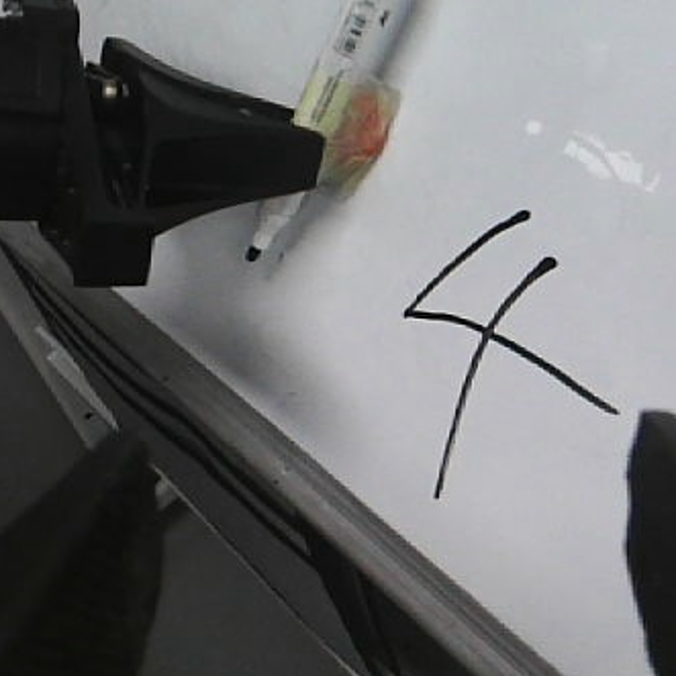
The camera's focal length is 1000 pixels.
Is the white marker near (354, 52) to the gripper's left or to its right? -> left
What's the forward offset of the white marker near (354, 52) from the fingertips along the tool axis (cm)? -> 26
